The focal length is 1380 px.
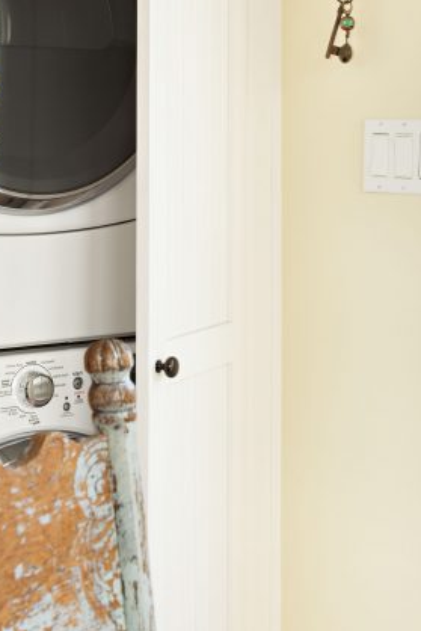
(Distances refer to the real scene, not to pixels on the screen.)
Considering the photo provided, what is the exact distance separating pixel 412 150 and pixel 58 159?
1.91 ft

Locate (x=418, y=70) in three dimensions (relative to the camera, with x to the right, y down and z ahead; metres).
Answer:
(0.34, -0.40, 2.27)

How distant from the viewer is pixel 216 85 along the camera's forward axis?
235 centimetres

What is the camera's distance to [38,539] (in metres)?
1.01

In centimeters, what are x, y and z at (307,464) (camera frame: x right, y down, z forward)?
(17, 27, 252)

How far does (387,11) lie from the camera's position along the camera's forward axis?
7.61 feet

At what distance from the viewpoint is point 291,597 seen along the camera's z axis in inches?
101

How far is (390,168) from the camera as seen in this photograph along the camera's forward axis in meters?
2.32

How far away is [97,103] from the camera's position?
2255 millimetres

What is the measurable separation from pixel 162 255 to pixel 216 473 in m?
0.44

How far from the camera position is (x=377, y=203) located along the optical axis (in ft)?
7.75

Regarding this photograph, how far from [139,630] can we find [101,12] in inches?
54.3

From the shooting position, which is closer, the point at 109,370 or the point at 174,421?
the point at 109,370

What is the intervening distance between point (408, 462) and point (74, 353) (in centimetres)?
59

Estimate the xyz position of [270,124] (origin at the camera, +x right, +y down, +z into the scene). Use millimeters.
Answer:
(110, -348, 2514)

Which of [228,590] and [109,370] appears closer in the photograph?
[109,370]

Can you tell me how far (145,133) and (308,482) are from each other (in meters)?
0.76

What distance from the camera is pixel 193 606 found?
2353mm

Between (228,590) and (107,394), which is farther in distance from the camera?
(228,590)

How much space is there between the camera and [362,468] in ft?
7.93

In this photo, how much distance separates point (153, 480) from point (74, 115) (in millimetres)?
601
